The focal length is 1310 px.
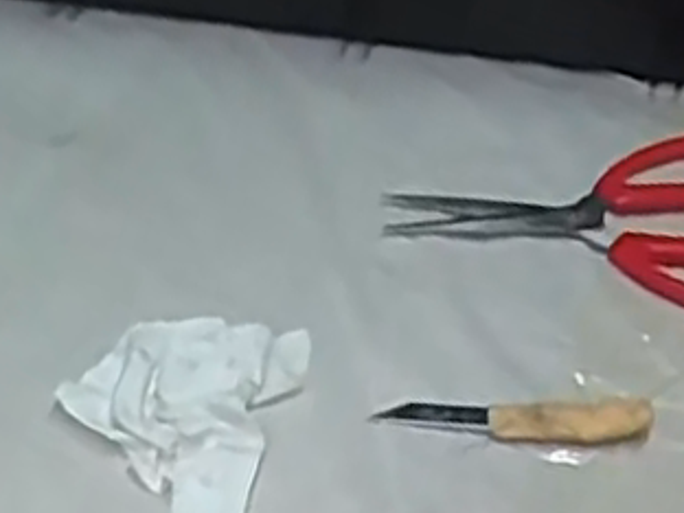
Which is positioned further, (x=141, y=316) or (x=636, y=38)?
(x=636, y=38)

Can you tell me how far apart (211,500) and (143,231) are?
0.127 meters

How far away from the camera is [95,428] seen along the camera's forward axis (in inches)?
15.66

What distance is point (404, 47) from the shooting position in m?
0.562

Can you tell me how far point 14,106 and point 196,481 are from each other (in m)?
0.207

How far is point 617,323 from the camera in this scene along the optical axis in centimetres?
45.0

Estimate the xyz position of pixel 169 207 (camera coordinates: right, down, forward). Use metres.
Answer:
(-0.064, -0.018, 0.486)

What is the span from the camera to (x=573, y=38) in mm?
546

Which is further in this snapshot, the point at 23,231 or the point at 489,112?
the point at 489,112

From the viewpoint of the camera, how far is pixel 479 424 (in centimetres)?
40.9

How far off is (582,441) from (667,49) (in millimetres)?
211

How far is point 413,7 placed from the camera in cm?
54.3

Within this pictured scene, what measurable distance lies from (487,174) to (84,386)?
17.9 centimetres

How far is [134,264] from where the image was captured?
1.505ft

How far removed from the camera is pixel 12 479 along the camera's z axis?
388 mm

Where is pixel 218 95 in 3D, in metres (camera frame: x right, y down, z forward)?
(-0.051, -0.066, 0.538)

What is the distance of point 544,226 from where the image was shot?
1.576 feet

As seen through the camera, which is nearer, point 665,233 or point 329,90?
point 665,233

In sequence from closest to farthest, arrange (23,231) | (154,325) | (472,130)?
1. (154,325)
2. (23,231)
3. (472,130)

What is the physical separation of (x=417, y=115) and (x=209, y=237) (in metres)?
0.109

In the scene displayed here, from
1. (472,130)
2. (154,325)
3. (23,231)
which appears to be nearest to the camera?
(154,325)

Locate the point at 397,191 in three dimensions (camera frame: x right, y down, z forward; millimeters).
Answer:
(21, -24, 489)

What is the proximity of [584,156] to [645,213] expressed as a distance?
0.048m
